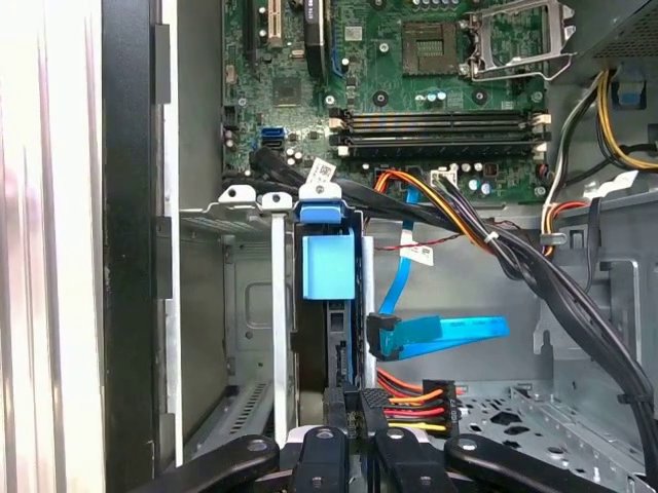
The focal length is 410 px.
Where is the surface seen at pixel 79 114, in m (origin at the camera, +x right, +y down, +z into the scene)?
(-0.205, -0.114, 0.336)

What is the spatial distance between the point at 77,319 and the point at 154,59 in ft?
0.849

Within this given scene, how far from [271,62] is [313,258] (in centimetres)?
21.2

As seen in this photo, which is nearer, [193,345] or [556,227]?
[193,345]

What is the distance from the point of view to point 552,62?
0.289m

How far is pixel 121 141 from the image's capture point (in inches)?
6.07

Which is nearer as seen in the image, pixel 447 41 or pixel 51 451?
pixel 447 41

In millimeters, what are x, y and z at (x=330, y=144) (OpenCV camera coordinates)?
(3, -78, 298)

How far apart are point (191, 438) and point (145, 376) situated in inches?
3.45

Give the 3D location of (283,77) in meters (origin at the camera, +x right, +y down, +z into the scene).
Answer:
(-0.033, -0.134, 0.314)

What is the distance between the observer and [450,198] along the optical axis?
266 mm

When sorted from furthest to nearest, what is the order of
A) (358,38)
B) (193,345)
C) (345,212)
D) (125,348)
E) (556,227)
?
(358,38) > (556,227) > (193,345) > (345,212) > (125,348)

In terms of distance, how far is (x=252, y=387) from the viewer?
0.978 ft

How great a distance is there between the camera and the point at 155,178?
157 millimetres

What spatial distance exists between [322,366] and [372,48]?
0.253m

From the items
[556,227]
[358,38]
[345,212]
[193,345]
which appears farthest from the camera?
[358,38]

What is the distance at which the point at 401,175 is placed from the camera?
27.5cm

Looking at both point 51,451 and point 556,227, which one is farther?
point 51,451

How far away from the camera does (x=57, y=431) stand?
33.2 cm

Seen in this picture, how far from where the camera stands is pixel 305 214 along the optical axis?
0.540 ft

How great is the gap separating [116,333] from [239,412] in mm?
118

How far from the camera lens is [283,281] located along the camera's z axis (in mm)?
172

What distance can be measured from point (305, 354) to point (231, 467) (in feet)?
0.262
